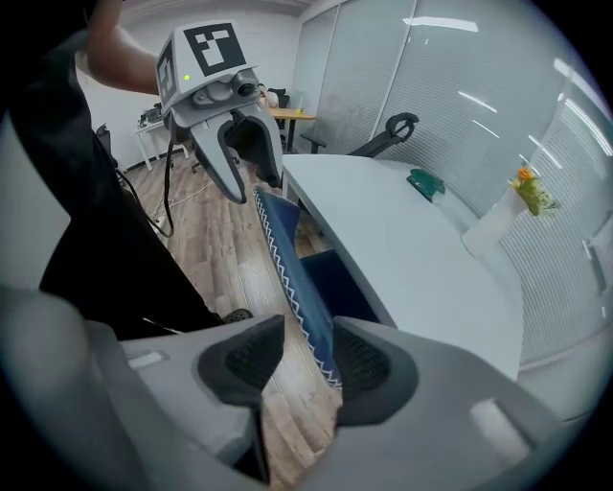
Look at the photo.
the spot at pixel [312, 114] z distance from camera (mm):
1620
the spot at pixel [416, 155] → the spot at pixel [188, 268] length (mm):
1859
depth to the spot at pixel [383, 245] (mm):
262
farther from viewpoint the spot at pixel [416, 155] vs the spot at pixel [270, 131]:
spot at pixel [416, 155]
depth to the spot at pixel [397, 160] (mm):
943
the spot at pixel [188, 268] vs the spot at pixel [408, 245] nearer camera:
spot at pixel [408, 245]
